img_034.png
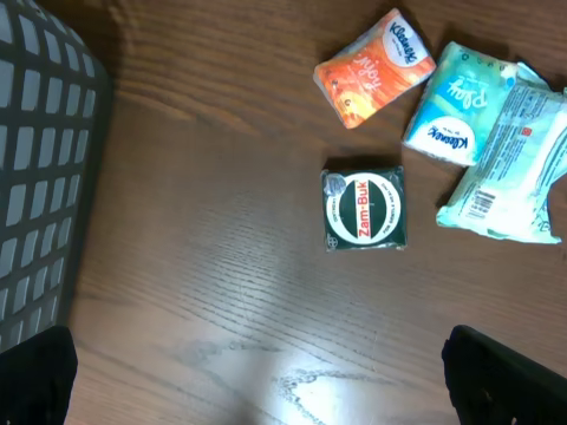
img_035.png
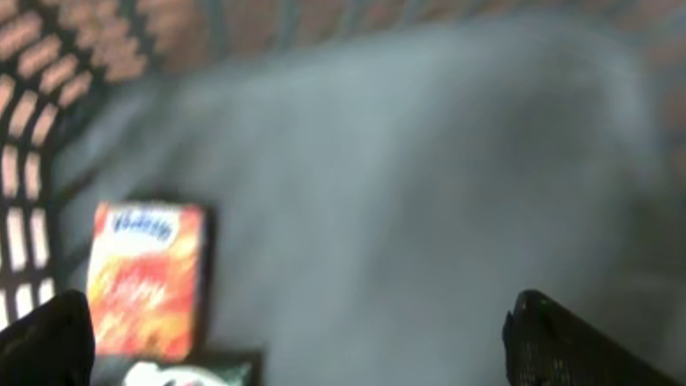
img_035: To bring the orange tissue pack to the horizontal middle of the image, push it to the right.
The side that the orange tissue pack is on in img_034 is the right.
